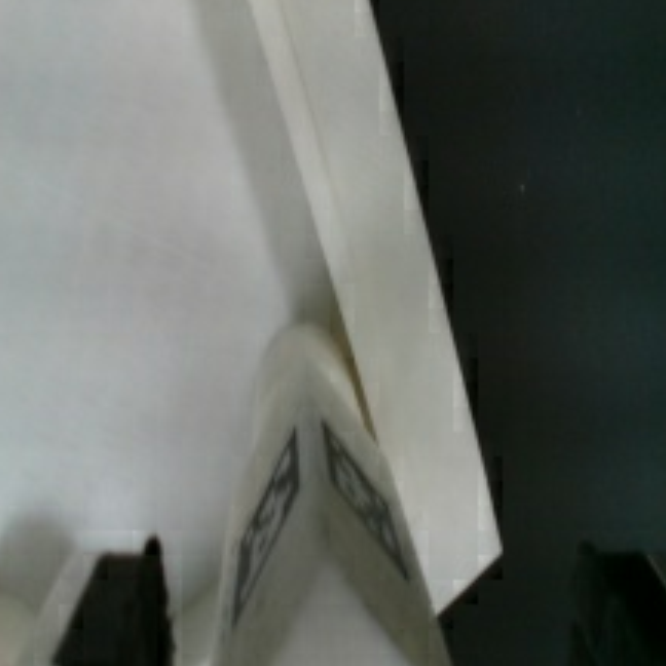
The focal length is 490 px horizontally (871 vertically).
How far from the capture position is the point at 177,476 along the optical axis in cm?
16.2

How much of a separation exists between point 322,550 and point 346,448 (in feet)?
0.126

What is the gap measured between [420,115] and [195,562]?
113 millimetres

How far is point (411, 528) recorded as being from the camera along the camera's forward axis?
147 millimetres

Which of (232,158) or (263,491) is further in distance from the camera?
(232,158)

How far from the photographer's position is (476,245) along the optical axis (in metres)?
0.166

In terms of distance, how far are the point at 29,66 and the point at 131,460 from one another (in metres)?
0.072

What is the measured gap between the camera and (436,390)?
14.1cm

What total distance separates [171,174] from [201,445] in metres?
0.050

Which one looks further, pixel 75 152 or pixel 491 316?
pixel 491 316

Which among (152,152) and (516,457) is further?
(516,457)

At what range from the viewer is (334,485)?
0.088m

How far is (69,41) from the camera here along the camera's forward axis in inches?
5.48

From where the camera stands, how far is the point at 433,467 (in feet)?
0.475

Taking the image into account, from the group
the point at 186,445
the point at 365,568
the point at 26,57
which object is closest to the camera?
the point at 365,568

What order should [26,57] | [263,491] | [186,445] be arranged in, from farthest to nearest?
[186,445] > [26,57] > [263,491]

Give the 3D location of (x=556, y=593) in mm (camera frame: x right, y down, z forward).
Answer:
(88, 58, 192)

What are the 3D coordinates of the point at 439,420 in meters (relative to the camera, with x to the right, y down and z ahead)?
(0.031, 0.015, 0.143)

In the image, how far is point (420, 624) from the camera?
8.5 centimetres

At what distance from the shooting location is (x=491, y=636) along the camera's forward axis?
0.628 ft

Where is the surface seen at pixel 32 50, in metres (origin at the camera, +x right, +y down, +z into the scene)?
(-0.085, -0.045, 0.138)

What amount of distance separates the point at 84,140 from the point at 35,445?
0.057 m

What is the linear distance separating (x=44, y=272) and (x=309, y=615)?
11.9 cm
